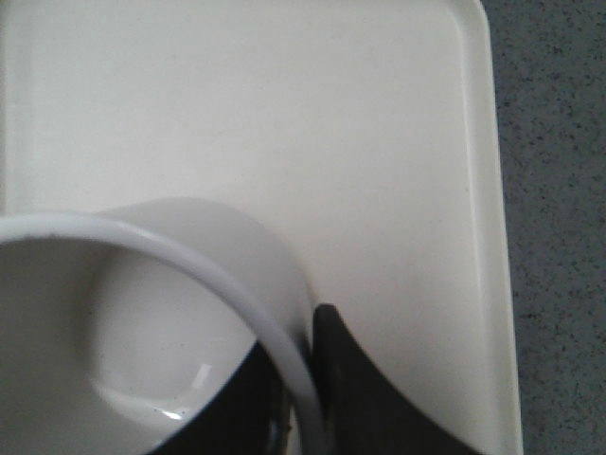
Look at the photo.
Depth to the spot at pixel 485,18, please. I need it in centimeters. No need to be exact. ~22 cm
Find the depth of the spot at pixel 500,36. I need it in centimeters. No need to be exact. ~24 cm
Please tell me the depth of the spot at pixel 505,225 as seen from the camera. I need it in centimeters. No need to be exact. ~23 cm
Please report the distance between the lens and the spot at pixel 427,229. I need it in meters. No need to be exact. ~0.22 m
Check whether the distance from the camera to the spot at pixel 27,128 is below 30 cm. yes
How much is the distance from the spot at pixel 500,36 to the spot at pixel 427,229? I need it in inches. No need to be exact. ~4 in
